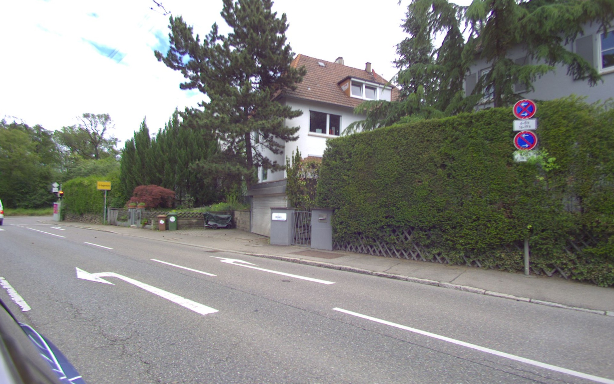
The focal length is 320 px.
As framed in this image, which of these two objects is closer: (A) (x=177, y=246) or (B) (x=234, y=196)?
(A) (x=177, y=246)

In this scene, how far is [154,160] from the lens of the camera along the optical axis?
79.2 ft

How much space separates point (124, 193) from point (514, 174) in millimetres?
24702

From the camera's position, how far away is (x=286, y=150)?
60.8 ft

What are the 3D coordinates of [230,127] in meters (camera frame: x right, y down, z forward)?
(-3.16, -2.70, 14.04)

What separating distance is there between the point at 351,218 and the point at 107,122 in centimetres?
8659

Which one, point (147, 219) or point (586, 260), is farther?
point (147, 219)

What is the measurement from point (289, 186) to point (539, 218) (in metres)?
7.82

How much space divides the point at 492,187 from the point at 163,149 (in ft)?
76.8

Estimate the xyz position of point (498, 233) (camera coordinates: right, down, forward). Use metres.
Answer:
(4.31, 0.91, 7.00)

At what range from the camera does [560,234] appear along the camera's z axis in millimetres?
6316

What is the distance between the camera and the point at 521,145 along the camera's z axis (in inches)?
269

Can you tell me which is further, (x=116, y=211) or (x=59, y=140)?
(x=59, y=140)

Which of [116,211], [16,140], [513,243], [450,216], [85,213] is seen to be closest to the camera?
[513,243]

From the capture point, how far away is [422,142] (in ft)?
27.2

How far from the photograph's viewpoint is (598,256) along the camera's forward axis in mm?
6015

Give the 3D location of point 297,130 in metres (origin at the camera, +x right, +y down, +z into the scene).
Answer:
(-0.27, -3.09, 16.70)

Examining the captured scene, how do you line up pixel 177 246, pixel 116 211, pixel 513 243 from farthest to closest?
1. pixel 116 211
2. pixel 177 246
3. pixel 513 243

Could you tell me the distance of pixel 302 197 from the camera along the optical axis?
12129 mm

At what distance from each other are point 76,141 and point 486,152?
9515 cm

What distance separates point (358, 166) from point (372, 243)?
2.23m

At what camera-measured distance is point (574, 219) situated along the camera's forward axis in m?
6.19

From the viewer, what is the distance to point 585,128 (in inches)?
243
